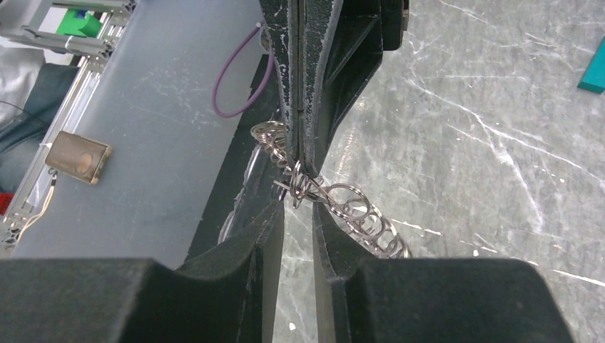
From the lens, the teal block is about fourteen inches away.
